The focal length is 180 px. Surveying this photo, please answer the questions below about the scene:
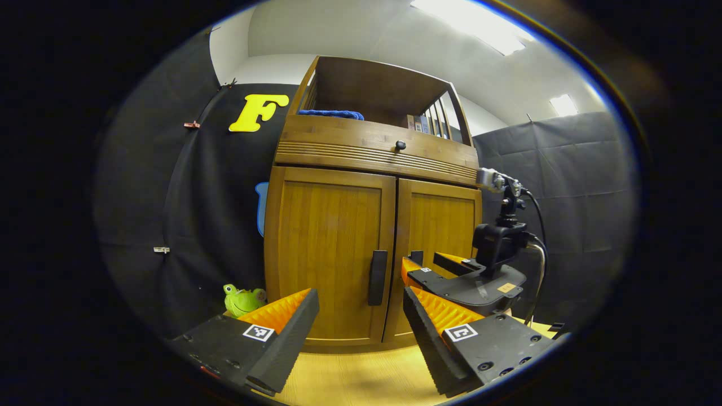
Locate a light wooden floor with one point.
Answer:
(361, 378)

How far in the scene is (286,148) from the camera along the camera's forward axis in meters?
0.361

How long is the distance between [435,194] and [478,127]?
6.638ft

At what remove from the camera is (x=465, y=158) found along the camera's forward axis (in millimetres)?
450

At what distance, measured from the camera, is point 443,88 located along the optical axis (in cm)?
58.7

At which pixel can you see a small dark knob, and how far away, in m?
[399,145], 0.396 m

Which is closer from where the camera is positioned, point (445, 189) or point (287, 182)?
point (287, 182)

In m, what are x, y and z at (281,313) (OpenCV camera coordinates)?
(-0.053, 0.083, 0.093)

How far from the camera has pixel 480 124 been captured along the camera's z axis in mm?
1659

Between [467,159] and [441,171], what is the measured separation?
122mm

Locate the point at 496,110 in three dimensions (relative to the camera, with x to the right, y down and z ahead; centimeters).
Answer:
(202.1, -160.1, 171.2)

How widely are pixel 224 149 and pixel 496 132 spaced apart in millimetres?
1843

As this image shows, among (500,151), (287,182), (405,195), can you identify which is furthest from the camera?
(500,151)

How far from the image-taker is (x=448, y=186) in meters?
0.427

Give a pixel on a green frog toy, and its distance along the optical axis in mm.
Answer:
[243,299], 377 mm

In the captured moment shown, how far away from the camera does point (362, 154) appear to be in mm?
397

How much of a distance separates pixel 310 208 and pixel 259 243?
52.9 cm

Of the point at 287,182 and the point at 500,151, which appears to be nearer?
the point at 287,182

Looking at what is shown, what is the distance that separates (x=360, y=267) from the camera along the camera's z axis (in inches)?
14.62

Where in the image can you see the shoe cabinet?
(372,146)

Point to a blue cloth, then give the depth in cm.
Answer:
(332,113), 43.9 cm

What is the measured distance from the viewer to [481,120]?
1684mm
